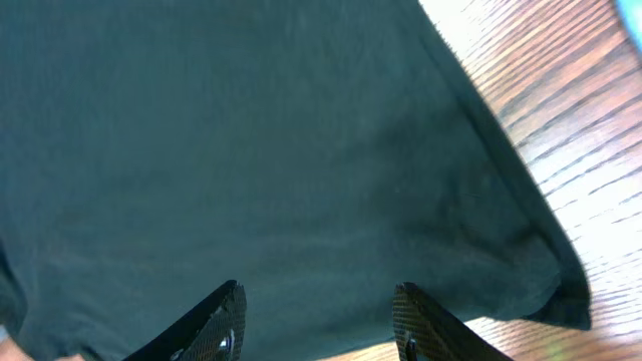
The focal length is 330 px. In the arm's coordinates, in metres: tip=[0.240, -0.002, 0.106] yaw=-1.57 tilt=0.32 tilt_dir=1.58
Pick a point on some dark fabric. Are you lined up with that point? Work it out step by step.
Dark fabric: pixel (255, 141)
Where the gripper would land: (379, 161)
Error right in the image ~ -0.084 m
Error up in the image ~ 0.003 m
Image right, in the arm's axes = (cos(yaw), sin(yaw)) = (cos(-1.57), sin(-1.57)) = (0.001, -1.000)
Image up, in the arm's axes = (-sin(yaw), cos(yaw)) = (1.000, 0.001)
Move = error right * image right + error up * image up = -0.084 * (0.001, -1.000) + 0.003 * (1.000, 0.001) = (0.003, 0.084) m
Target = tip + move = (0.240, -0.002) + (0.003, 0.084) = (0.243, 0.082) m
Length of the move = sqrt(0.003**2 + 0.084**2) = 0.084 m
Lined up (within 0.02 m)? 0.084 >= 0.02, so no
